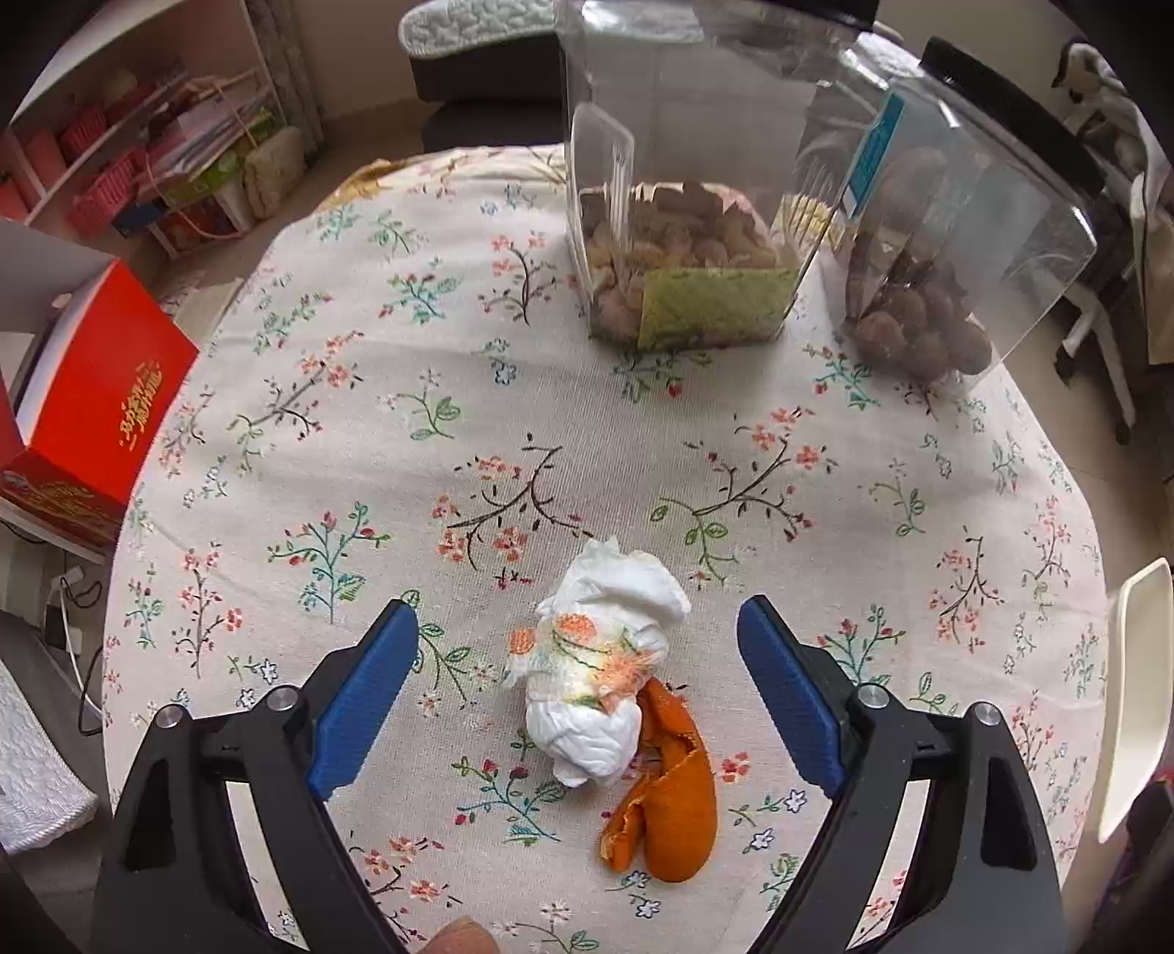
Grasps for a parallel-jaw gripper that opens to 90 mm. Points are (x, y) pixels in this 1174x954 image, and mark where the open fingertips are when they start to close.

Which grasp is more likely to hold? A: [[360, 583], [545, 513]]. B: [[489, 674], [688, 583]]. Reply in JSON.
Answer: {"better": "B", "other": "misses"}

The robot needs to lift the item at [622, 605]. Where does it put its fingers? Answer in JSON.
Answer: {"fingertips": [[536, 771], [669, 556]]}

